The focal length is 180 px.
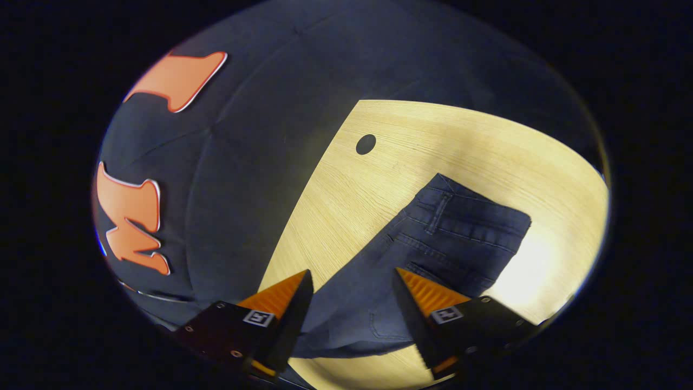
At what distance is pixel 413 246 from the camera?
8.62 inches

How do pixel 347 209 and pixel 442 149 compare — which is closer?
pixel 442 149

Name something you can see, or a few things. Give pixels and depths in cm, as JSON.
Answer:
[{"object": "pale wooden table", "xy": [465, 147], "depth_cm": 20.4}]

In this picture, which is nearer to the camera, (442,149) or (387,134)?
(442,149)

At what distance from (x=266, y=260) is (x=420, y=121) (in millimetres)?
634

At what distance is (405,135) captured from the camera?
0.296 meters

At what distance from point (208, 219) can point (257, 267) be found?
0.941ft

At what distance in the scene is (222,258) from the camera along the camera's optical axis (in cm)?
39.4

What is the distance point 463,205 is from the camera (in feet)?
0.610

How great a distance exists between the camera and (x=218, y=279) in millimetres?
409

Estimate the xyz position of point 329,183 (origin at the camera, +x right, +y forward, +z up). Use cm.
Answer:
(-4.2, 41.7, 4.3)

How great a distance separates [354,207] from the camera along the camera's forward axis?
33.5 cm

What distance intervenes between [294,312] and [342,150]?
40.6cm

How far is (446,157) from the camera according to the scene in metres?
0.225

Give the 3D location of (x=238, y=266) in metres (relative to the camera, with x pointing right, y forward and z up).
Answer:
(-0.359, 0.450, -0.252)

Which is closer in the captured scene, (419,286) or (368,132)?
(419,286)

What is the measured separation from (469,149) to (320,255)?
366 millimetres

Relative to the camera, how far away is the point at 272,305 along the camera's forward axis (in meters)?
0.082
